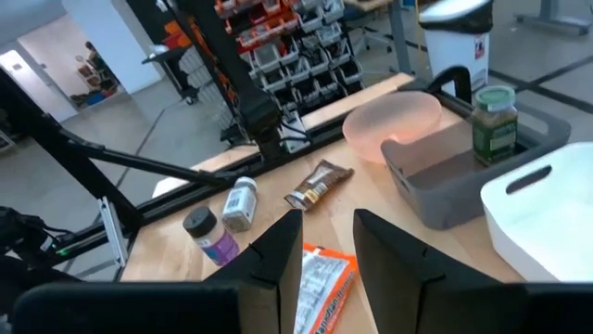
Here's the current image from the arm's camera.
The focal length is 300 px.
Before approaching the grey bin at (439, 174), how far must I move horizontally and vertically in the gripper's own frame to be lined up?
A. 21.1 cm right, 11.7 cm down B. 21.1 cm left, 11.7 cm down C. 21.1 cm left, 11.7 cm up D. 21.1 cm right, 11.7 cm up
A. 21.1 cm right, 11.7 cm down
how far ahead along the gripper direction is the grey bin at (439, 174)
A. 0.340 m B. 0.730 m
A. 0.340 m
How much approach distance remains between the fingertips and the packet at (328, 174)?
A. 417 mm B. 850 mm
A. 417 mm
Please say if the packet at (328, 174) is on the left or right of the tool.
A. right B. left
A. right
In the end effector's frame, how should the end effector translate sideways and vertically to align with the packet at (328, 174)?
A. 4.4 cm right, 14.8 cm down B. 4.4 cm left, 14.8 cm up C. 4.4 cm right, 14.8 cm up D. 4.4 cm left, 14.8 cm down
A. 4.4 cm right, 14.8 cm down
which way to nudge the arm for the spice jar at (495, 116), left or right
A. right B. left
A. right
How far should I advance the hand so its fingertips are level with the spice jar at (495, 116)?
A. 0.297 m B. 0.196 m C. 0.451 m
A. 0.297 m
